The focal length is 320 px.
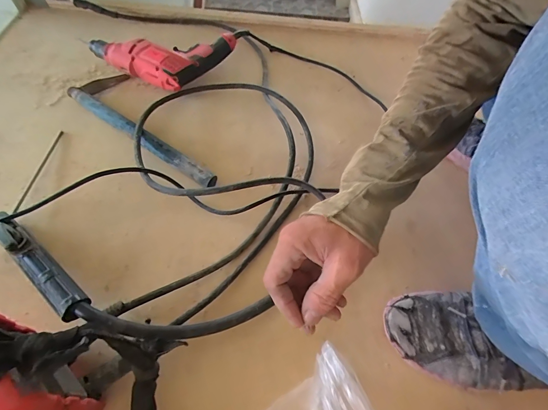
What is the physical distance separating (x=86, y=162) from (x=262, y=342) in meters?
0.404

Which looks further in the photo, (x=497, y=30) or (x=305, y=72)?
(x=305, y=72)

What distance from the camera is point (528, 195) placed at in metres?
0.106

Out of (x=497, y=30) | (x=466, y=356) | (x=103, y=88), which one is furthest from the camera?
(x=103, y=88)

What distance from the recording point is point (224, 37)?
25.69 inches

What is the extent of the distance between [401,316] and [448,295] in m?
0.068

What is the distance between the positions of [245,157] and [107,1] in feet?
1.826

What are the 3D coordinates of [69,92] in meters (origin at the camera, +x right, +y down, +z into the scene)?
(-0.364, -0.201, 0.573)

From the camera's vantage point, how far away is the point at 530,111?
0.108m

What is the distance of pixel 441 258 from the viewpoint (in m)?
0.475

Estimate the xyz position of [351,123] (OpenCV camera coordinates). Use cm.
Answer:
(15.0, -15.7, 61.7)

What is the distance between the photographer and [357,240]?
10.13 inches

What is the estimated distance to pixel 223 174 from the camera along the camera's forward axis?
521 mm

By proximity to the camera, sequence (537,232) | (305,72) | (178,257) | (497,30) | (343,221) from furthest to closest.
(305,72) > (178,257) > (497,30) > (343,221) > (537,232)

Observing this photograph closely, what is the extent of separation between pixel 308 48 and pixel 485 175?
0.715m

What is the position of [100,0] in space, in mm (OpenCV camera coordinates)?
(-406, -478, 750)

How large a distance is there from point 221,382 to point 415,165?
0.317 meters

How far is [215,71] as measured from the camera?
65.8 centimetres

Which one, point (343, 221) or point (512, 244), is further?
point (343, 221)

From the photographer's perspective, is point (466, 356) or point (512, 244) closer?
point (512, 244)

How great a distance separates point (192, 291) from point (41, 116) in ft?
1.441

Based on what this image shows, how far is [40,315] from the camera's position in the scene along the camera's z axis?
386 mm

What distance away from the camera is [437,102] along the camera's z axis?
298 millimetres
